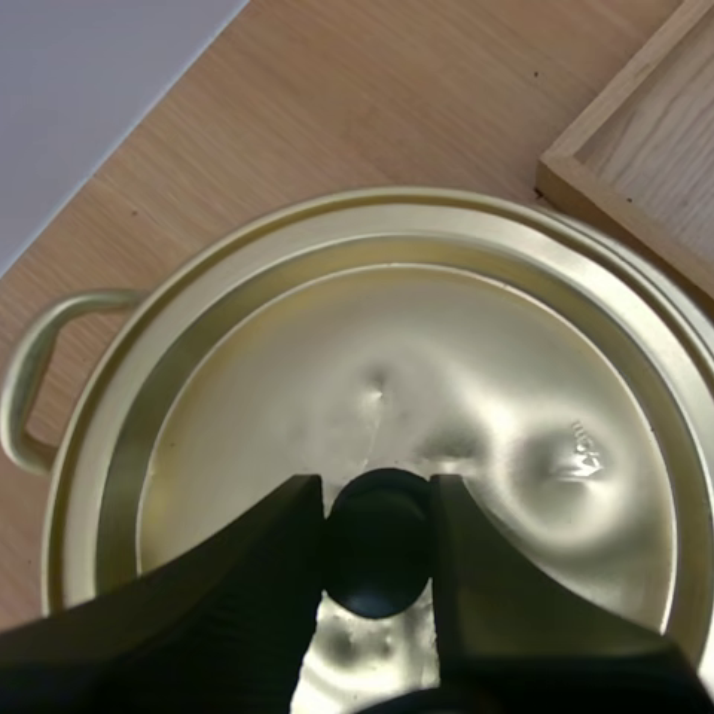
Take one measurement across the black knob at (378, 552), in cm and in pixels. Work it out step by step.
Physical size: about 3.0 cm
Edge pixels: (378, 469), (378, 619)
Apparent size = 619 - 469 = 150 px
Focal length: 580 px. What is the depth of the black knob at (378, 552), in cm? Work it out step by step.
Depth = focal length * physical size / apparent size = 580 * 3.0 / 150 = 11.6 cm
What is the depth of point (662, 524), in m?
0.137
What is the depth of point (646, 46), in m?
0.197
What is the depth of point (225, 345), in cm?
15.1
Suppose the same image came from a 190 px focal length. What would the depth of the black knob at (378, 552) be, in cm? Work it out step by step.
Depth = focal length * physical size / apparent size = 190 * 3.0 / 150 = 3.8 cm
